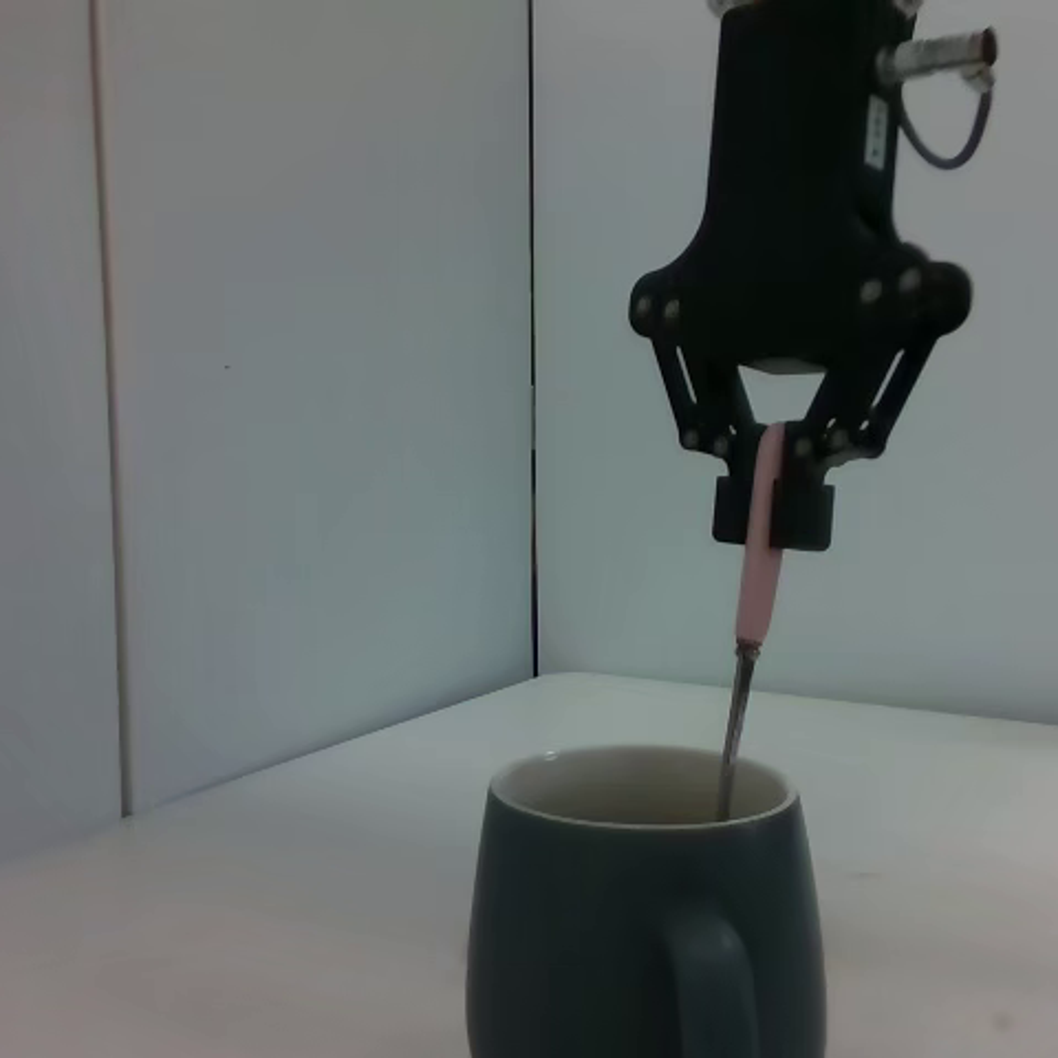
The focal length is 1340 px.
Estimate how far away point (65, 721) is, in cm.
60.7
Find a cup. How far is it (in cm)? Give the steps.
Position in the image: (649, 931)
Edge pixels: (472, 901), (816, 901)
Size in the image = 816 − 472 = 344 px
Actual size ≈ 8.2 cm
Depth = focal length × actual size ÷ size in the image = 1340 × 8.2 ÷ 344 = 31.9 cm
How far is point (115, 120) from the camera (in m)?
0.612
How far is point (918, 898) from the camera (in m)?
0.520
